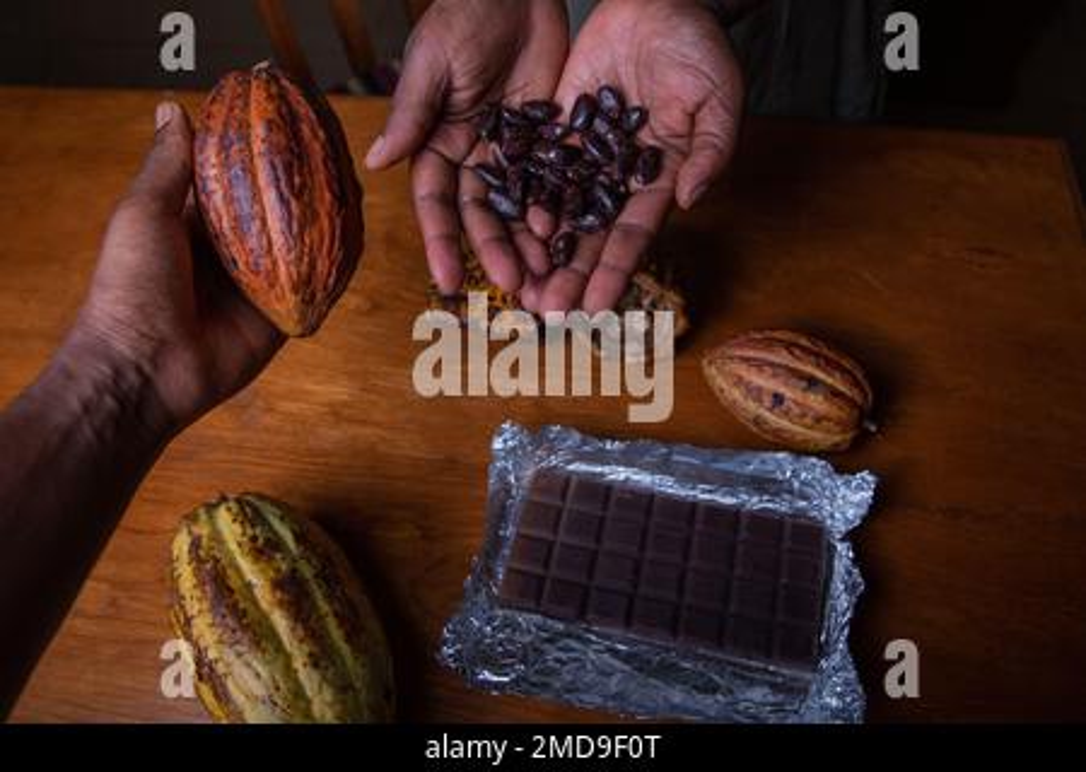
Estimate the camera's range to the pile of cacao bean. Measure in cm. Tell me briefly.
Roughly 88.8 cm.
From where this photo was taken, how far away is point x=657, y=61? Measure in cm. Tell me briefly.
Its depth is about 88.8 cm.
Compute the norm of the vector from the pile of cacao bean at x=565, y=162 to the ridged cacao pod at x=278, y=196. Measure in cm. Tell me briefly.
Estimated: 23.3 cm.
Estimate, in the real 3D scene, the distance from point x=165, y=184 to the yellow-green cacao pod at x=276, y=618. Measure in cm. Tell me briefly.
roughly 20.7 cm
Along the viewing direction, how far away is the yellow-green cacao pod at x=276, y=618? Measure in cm. Tell me briefly.
I'd estimate 69.1 cm.
Identify whichever of point x=428, y=191 and the ridged cacao pod at x=278, y=196 lies farther from the camera. Tell me briefly.
Point x=428, y=191 is further.
